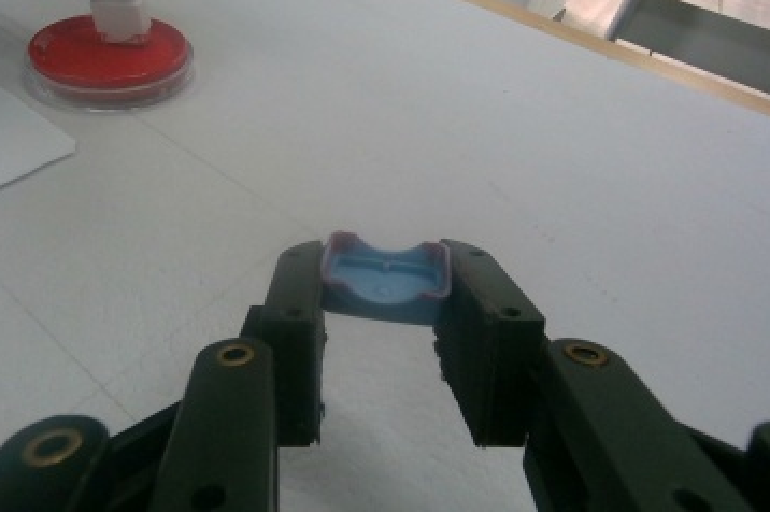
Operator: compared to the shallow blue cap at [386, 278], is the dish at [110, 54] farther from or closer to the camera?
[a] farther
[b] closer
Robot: [a]
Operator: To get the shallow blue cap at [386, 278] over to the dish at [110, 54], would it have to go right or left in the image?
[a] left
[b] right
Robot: [a]
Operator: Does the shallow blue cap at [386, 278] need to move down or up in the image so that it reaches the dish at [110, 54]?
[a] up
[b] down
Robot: [a]
